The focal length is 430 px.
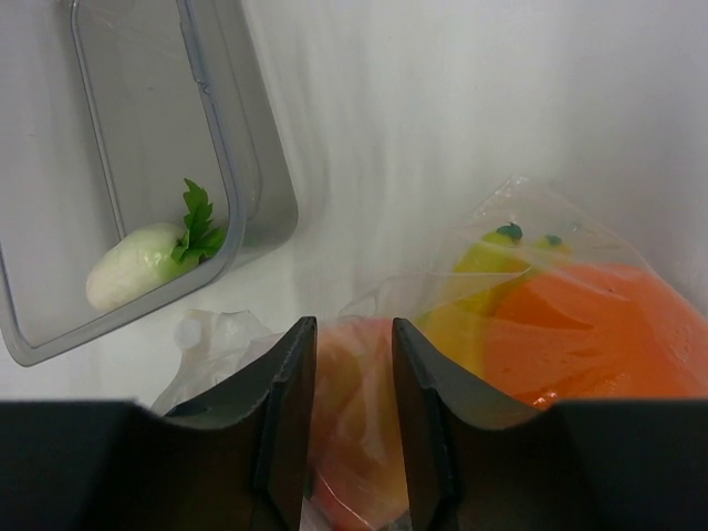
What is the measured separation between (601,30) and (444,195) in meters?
0.11

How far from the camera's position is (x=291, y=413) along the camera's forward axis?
0.304 ft

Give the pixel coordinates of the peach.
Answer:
[352,332]

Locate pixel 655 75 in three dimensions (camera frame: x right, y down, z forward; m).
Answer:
(0.137, -0.090, 0.197)

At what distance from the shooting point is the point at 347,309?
11.35 inches

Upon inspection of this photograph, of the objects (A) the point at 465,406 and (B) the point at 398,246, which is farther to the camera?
(B) the point at 398,246

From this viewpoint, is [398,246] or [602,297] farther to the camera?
[398,246]

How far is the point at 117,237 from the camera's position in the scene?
0.42 metres

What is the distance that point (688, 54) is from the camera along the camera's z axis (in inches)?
7.52

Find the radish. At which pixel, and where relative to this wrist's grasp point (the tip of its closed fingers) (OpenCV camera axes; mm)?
(138, 266), offset (-159, -22, 166)

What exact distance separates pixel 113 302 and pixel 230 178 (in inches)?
7.66

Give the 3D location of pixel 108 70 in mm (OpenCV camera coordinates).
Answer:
(-243, -195, 418)

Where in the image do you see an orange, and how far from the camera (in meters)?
[597,321], 0.169 meters

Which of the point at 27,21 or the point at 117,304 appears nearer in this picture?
the point at 117,304

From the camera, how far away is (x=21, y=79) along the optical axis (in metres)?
0.49

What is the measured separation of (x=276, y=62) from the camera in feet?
1.02

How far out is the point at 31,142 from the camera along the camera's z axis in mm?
492

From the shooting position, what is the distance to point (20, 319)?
14.17 inches

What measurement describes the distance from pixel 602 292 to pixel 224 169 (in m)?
0.18

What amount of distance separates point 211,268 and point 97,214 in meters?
0.28
